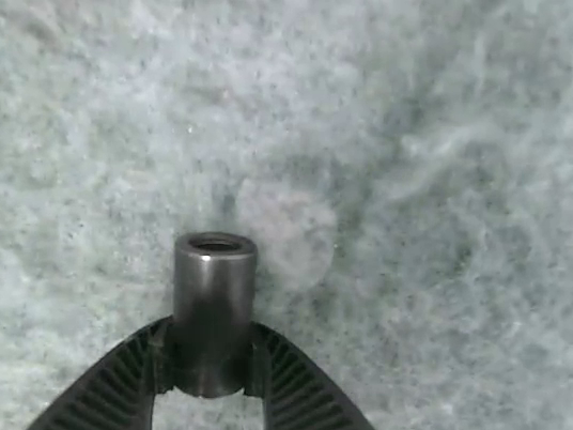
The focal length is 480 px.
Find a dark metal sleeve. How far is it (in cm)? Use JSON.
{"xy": [215, 262], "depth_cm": 10.7}
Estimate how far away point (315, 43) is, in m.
0.12
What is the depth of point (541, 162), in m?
0.13
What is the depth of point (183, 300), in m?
0.11
